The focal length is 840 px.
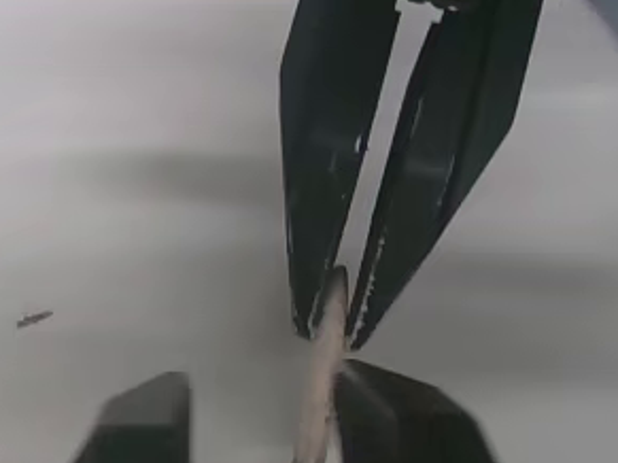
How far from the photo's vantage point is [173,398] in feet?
0.289

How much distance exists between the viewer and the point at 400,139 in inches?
5.25

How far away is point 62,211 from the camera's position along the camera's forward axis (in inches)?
7.56

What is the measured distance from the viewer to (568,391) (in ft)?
0.513

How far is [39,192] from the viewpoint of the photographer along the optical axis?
0.198 m

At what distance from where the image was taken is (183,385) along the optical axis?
92mm

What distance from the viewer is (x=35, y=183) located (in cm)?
20.1

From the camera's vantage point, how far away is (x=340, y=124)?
133mm

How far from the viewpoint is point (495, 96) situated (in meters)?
0.134
